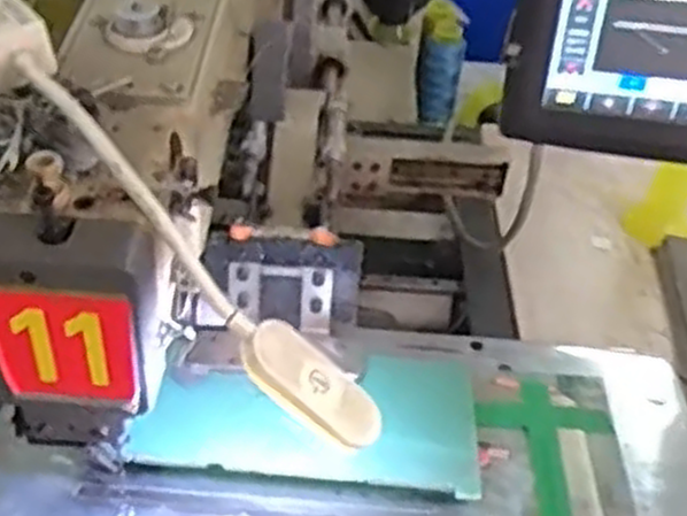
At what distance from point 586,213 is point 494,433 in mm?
292

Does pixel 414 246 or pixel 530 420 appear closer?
pixel 530 420

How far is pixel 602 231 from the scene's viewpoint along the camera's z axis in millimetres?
830

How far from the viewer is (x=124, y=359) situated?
0.430m

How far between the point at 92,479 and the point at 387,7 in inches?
27.30

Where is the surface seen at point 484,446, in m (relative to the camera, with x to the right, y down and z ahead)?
(0.093, 0.125, 0.614)

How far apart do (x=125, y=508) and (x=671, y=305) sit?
1.484 feet

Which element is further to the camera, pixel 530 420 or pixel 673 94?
pixel 530 420

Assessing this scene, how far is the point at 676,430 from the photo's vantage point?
642mm

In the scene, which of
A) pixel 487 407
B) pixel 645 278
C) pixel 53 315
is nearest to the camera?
pixel 53 315

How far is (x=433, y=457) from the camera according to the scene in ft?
1.896

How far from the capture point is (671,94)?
0.573m

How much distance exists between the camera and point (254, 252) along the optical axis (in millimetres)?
605

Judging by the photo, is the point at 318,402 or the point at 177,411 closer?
the point at 318,402

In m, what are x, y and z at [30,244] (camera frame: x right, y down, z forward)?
(-0.140, -0.006, 0.402)

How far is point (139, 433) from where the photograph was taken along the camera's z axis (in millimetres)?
606

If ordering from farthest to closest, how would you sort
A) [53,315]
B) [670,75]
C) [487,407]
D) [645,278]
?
[645,278] → [487,407] → [670,75] → [53,315]

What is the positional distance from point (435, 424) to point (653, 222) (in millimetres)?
341

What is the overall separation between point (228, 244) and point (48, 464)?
7.27 inches

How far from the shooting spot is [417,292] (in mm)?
765

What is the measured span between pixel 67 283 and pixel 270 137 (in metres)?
0.320

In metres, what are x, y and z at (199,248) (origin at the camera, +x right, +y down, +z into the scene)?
(-0.088, -0.006, 0.551)

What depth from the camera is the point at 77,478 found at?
0.579m
